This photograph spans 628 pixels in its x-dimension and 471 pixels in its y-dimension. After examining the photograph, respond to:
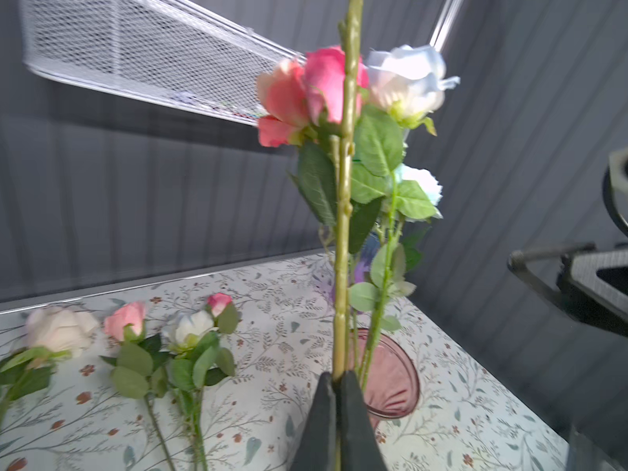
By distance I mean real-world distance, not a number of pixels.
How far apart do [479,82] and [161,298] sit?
87.5cm

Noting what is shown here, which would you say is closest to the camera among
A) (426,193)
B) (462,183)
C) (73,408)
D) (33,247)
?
(426,193)

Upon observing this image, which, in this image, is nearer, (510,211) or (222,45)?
(222,45)

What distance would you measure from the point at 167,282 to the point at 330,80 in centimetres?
53.9

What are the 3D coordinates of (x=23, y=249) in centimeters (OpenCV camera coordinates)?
(-45.9, 2.1, 46.2)

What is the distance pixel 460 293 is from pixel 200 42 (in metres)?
0.79

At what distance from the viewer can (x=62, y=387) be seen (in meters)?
0.39

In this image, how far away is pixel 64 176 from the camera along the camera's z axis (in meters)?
0.44

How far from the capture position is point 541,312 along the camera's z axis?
1.905 feet

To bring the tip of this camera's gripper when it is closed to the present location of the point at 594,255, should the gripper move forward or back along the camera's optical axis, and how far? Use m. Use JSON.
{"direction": "forward", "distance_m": 0.058}

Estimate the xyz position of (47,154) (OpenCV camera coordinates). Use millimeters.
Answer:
(-382, -110, 417)

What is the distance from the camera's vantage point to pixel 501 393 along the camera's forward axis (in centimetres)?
57.8

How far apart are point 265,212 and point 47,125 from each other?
39.8 centimetres

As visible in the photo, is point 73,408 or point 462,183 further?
point 462,183

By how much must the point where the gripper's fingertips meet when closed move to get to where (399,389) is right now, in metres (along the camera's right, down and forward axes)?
(0.088, 0.107, 0.190)

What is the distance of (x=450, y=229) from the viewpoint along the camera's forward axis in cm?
73.2

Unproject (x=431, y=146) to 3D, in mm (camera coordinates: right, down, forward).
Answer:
(351, -247, 753)

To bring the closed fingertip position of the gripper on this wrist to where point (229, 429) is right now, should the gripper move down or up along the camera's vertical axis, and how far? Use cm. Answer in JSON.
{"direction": "down", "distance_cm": 21.0}

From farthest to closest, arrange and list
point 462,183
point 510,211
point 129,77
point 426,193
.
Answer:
point 462,183, point 510,211, point 129,77, point 426,193

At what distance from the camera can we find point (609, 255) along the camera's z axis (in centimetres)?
14.9

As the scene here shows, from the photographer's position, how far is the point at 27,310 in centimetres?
46.1

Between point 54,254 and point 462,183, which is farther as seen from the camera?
point 462,183

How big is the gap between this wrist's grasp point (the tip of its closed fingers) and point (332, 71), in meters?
0.19

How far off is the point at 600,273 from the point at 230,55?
0.52 meters

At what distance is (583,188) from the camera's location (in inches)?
20.04

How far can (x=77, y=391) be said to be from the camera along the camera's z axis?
1.264ft

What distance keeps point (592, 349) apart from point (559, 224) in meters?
0.26
